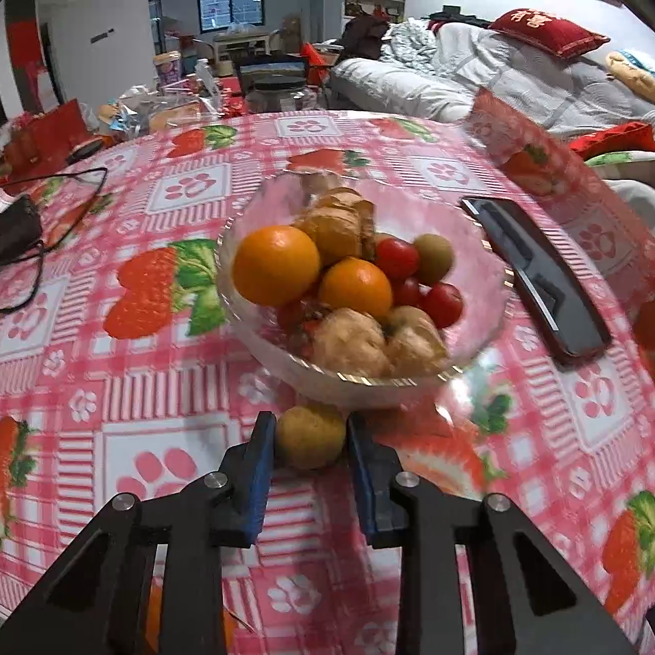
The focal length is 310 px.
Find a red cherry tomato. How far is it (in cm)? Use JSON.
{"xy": [442, 303], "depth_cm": 12.9}
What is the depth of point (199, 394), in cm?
13.4
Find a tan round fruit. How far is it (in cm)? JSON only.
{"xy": [310, 433], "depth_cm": 10.5}
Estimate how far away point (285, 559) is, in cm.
9.8
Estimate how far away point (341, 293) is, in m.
0.121
